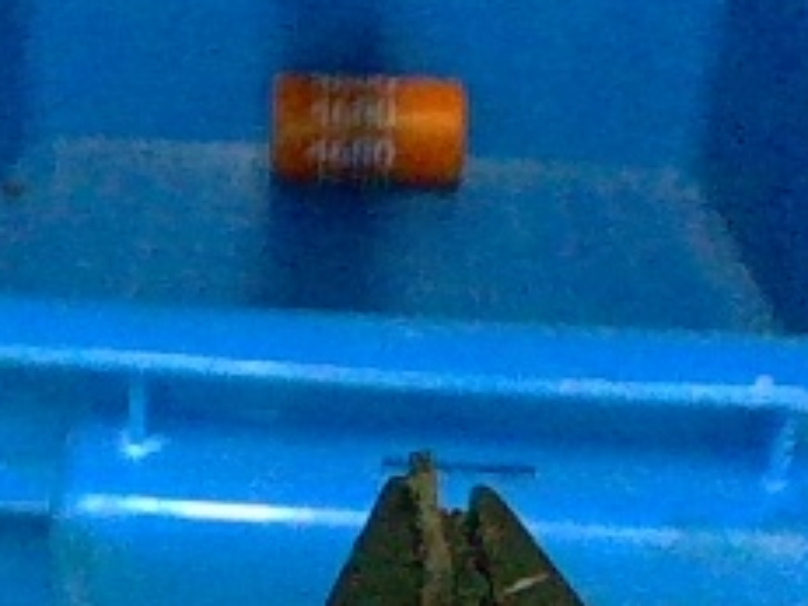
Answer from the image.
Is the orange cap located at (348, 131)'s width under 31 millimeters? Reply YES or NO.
NO
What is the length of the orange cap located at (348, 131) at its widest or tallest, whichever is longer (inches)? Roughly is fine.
3
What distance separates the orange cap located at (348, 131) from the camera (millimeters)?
564
